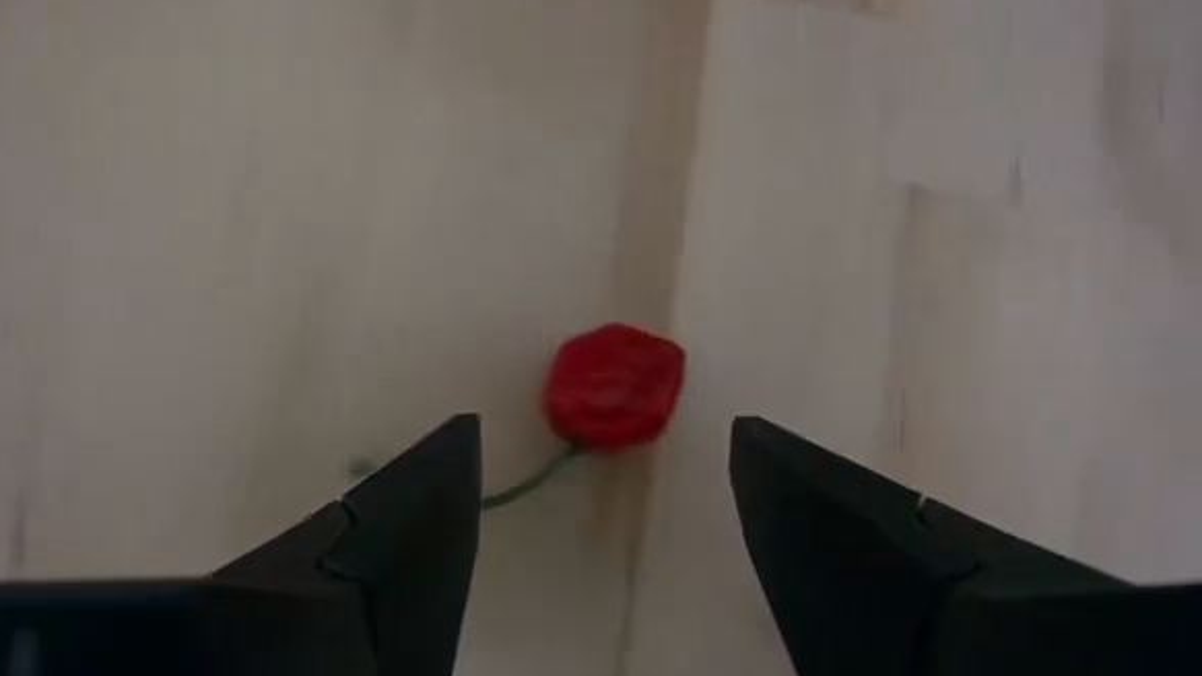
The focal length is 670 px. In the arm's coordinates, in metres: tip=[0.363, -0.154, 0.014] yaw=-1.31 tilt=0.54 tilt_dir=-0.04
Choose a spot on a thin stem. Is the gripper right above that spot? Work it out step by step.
Thin stem: at (532, 483)
Where the gripper would land: (593, 452)
Offset right in the picture ~ -0.010 m
Offset up in the picture ~ -0.007 m
Picture right, in the arm's axes = (cos(yaw), sin(yaw)) = (cos(-1.31), sin(-1.31)) = (0.258, -0.966)
Picture up, in the arm's axes = (-sin(yaw), cos(yaw)) = (0.966, 0.258)
Move = offset right * picture right + offset up * picture up = -0.010 * (0.258, -0.966) + (-0.007) * (0.966, 0.258) = (-0.009, 0.008) m
Goal = tip + move = (0.363, -0.154) + (-0.009, 0.008) = (0.354, -0.146) m
Distance to move = sqrt((-0.009)**2 + 0.008**2) = 0.012 m
Lined up (within 0.02 m)? 0.012 < 0.02, so yes
